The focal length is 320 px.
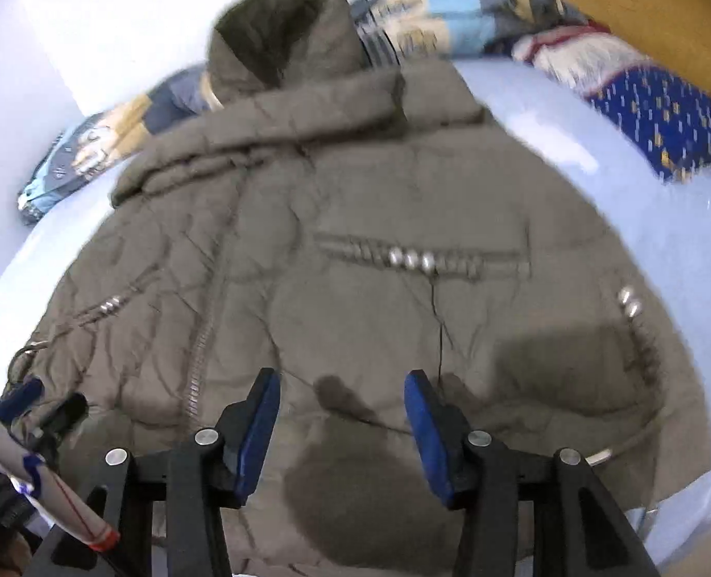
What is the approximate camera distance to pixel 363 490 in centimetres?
11.1

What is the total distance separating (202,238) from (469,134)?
9.84 inches

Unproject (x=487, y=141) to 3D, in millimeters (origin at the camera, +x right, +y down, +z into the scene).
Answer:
(115, -127, 237)

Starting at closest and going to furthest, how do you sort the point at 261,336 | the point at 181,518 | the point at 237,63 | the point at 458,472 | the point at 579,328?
the point at 181,518
the point at 458,472
the point at 579,328
the point at 261,336
the point at 237,63

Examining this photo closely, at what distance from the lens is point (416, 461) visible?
0.383ft

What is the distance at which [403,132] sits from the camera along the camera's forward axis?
27.9 centimetres

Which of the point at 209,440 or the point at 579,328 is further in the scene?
the point at 579,328

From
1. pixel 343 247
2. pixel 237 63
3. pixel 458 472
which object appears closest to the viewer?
pixel 458 472

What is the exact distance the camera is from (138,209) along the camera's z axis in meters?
0.29

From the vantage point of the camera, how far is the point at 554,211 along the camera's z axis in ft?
0.56

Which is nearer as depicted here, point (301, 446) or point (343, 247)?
point (301, 446)

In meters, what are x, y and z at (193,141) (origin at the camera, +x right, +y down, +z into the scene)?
(-0.179, -0.165, 0.292)

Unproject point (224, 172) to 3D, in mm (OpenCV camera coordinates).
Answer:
(-135, -121, 294)

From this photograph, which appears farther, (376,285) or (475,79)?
(475,79)

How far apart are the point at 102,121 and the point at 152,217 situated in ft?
2.56

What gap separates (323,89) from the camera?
30.0cm

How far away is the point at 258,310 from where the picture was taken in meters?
0.18

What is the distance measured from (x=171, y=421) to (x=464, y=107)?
35.8cm

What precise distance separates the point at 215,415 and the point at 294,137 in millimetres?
253

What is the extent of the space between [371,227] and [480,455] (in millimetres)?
155

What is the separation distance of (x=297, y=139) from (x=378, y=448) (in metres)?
0.27

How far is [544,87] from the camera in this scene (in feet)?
1.33

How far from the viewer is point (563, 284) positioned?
0.463ft
